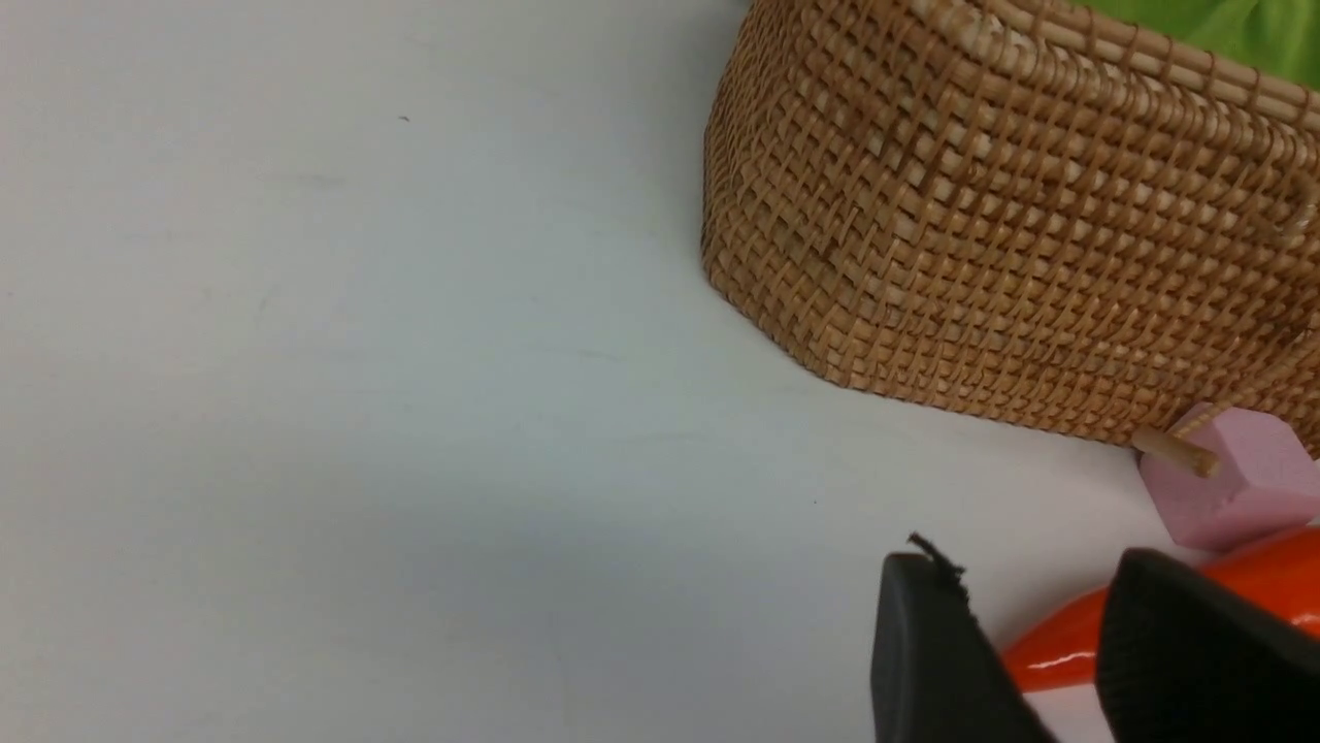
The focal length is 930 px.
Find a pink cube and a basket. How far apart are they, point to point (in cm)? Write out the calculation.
Pink cube: at (1258, 498), depth ≈ 28.8 cm
Basket: at (1011, 228), depth ≈ 26.4 cm
Gap in the image plane ≈ 11.6 cm
Depth gap = 28.8 − 26.4 = 2.4 cm
Total distance = √(gap in the image plane² + depth gap²) = √(11.6² + 2.4²) = 11.8 cm
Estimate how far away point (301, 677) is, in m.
0.196
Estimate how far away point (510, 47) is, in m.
0.403
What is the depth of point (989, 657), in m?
0.090
